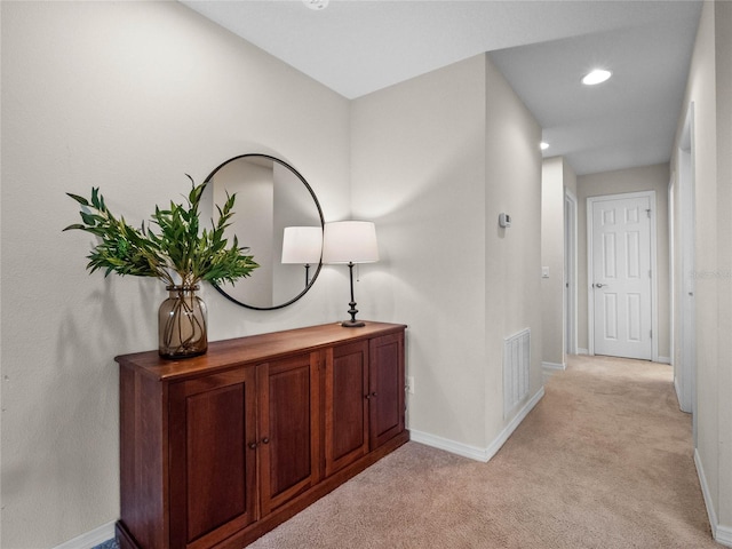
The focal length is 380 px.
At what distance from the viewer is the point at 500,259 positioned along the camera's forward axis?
2578 mm

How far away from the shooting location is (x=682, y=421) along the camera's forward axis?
286cm

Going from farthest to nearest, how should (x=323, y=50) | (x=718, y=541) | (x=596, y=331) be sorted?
(x=596, y=331) → (x=323, y=50) → (x=718, y=541)

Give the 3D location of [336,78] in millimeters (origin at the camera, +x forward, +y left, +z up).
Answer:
(2613, 201, 1353)

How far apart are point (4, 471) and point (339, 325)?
170 centimetres

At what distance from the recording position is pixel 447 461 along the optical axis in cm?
231

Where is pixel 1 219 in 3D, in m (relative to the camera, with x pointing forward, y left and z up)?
(1.36, 1.31, 0.20)

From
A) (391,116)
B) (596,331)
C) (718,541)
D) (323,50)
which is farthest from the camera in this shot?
(596,331)

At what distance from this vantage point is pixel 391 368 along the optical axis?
2457 mm

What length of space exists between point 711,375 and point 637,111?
8.12 feet

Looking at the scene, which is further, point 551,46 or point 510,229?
point 510,229

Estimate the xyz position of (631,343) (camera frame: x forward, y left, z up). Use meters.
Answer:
(4.92, -3.46, -0.90)

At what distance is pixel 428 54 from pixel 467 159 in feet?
2.24

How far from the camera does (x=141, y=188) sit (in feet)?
5.66

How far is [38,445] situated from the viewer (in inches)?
56.5

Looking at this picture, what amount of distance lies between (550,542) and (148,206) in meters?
2.29

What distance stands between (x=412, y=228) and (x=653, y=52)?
6.04 ft

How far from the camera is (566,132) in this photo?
3.67 m

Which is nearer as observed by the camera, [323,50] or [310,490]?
[310,490]

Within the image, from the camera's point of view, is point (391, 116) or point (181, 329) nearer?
point (181, 329)

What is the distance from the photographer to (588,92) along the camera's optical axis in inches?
113

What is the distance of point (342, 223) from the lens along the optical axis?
244 cm

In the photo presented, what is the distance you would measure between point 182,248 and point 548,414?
2.92 m
